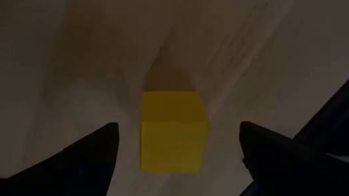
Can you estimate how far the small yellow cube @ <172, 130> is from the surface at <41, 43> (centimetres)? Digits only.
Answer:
7.5
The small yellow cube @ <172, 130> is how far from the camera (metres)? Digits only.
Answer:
0.093
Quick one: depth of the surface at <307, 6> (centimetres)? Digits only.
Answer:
10.5
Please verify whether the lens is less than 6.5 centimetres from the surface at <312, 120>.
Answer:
Nope
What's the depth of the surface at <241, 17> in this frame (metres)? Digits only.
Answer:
0.104
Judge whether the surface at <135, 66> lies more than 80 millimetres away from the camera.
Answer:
Yep
